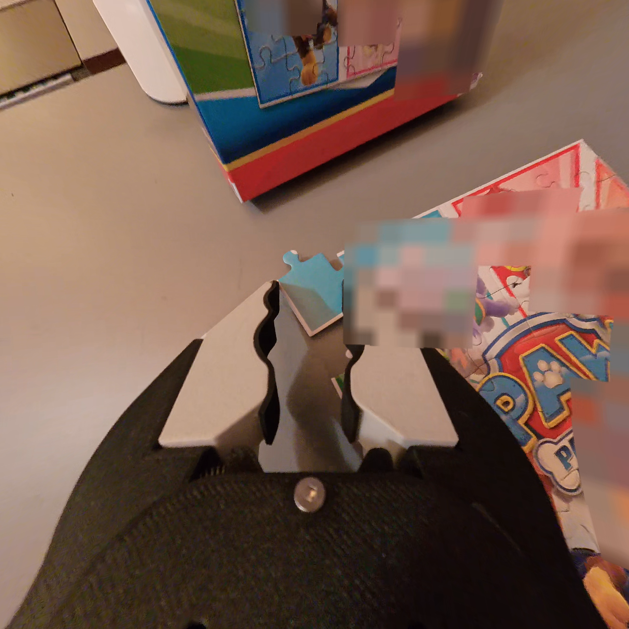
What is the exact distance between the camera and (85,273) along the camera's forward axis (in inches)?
6.60

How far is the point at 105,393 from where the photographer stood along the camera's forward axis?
14.9cm

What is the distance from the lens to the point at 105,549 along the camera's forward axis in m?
0.046

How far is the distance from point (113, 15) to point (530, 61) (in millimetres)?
340

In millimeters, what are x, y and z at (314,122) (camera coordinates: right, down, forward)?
(0, -107, 147)

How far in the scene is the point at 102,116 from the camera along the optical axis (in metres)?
0.199

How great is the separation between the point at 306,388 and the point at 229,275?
0.085 m

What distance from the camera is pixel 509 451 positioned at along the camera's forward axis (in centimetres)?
6.1

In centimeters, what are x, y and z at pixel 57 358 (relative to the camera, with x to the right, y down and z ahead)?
(-15.1, 2.6, 15.4)

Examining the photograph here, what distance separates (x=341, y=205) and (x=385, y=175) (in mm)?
39

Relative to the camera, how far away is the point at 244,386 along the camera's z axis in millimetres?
77

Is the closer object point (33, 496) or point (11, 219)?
point (33, 496)

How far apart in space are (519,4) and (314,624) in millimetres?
394

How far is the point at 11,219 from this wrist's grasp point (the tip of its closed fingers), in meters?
0.212

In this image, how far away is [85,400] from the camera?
0.148 m

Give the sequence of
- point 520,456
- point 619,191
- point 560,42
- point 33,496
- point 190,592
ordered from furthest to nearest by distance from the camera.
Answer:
point 560,42
point 619,191
point 33,496
point 520,456
point 190,592

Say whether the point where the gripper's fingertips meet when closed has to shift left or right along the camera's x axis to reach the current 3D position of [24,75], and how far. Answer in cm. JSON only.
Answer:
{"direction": "left", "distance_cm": 23.1}

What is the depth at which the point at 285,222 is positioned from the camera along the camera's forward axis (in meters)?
0.175

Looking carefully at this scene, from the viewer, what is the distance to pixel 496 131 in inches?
7.48

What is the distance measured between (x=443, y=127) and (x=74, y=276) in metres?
0.271

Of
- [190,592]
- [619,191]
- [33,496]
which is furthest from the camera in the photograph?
[619,191]

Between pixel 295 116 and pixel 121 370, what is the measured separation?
172 millimetres

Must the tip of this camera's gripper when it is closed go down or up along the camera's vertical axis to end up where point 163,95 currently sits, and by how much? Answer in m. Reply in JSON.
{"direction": "up", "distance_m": 0.150}

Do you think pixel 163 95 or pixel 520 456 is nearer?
pixel 520 456

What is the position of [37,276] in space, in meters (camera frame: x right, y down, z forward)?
(-0.175, -0.024, 0.167)

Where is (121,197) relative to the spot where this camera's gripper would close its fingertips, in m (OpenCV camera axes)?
(-0.133, -0.066, 0.029)

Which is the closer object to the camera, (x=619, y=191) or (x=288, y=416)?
(x=288, y=416)
